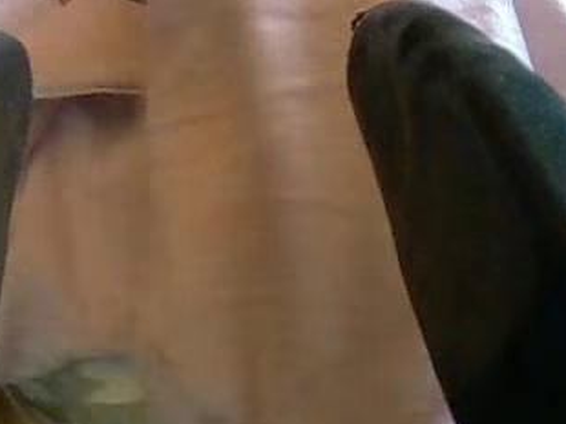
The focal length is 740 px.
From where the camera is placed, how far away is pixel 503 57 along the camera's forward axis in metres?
0.08

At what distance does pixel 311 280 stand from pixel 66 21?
0.12 m

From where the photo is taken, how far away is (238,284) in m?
0.18

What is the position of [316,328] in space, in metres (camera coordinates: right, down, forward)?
(0.006, 0.025, 0.166)

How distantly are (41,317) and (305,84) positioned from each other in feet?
0.40

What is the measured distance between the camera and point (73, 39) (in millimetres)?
210

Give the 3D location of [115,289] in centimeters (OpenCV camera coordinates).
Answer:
(-5.0, 2.3, 21.6)

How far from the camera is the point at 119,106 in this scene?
210mm

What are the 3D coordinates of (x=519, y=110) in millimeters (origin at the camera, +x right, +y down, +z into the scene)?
(21, -9, 70)

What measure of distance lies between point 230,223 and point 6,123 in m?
0.10

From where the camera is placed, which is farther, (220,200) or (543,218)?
(220,200)

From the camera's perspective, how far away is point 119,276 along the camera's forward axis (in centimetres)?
21.4

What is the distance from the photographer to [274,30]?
15.8cm

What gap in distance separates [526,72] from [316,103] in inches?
3.20

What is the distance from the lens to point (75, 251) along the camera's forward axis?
0.709ft

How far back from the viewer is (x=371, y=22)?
0.10 meters

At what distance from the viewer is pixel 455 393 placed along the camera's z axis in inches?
3.26

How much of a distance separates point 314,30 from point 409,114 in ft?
0.25

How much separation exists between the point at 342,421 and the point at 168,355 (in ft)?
0.19
